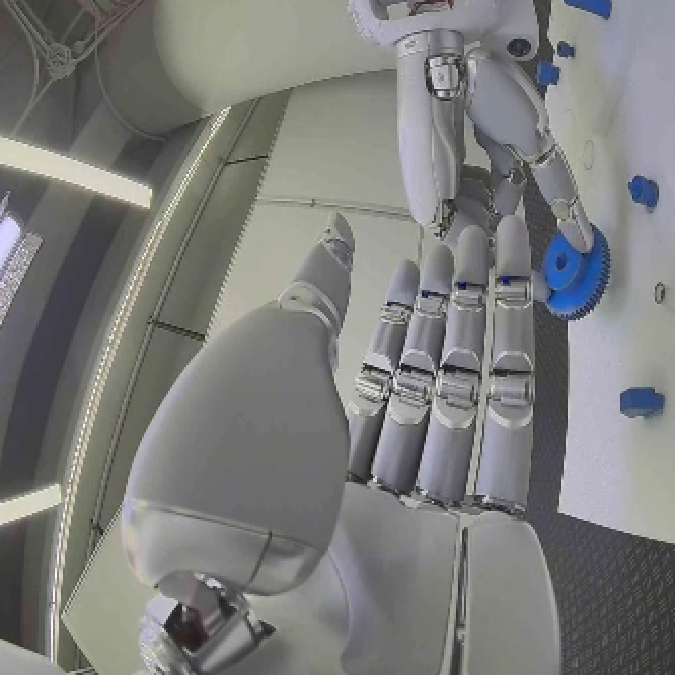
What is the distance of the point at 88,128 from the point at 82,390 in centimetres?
148.2

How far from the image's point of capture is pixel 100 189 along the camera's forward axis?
1022 millimetres

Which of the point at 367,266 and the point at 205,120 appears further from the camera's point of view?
the point at 205,120

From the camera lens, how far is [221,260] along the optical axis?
5.472ft

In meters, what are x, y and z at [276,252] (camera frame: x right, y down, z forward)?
(-0.276, -0.313, 1.198)

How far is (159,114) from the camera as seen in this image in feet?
4.617

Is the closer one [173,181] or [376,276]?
[376,276]

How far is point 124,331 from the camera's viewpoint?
1.420 m

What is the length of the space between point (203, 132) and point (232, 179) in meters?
0.362

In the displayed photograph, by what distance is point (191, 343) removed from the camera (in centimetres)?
155.8

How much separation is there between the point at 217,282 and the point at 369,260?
3.446 ft

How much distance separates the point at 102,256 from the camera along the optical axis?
1402 millimetres

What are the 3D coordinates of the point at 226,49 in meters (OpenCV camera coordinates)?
(-0.581, -1.252, 1.075)

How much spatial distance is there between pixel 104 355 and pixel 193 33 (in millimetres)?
1569

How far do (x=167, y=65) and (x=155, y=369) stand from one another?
62.11 inches

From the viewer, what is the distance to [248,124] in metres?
1.988

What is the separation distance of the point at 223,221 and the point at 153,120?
85.8 cm

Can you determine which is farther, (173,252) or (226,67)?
(173,252)

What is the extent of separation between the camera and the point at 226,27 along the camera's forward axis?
96.9 centimetres

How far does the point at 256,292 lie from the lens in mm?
1171

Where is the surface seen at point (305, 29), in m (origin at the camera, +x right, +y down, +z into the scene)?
(-0.134, -1.210, 1.001)
